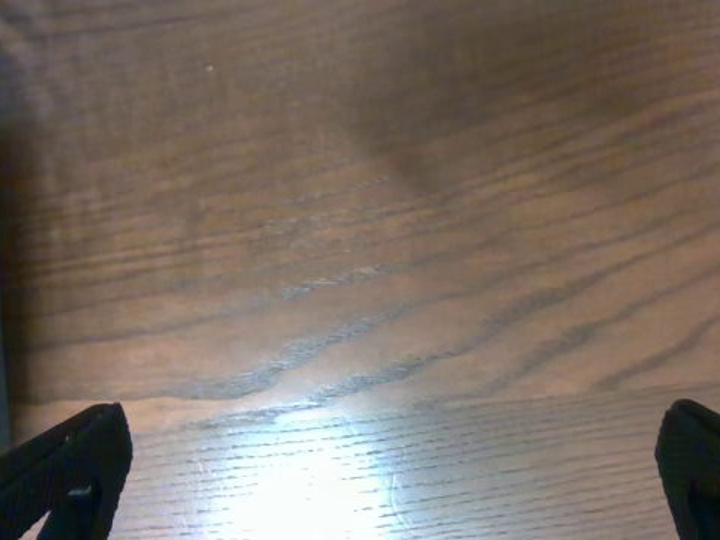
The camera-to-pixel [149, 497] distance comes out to 9.6 inches.
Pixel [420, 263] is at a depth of 8.5 inches.
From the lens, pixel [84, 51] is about 9.6 inches away.
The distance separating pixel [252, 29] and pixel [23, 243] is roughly 6.1 inches.
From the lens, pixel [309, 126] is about 8.8 inches away.
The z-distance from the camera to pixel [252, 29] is 9.0 inches.
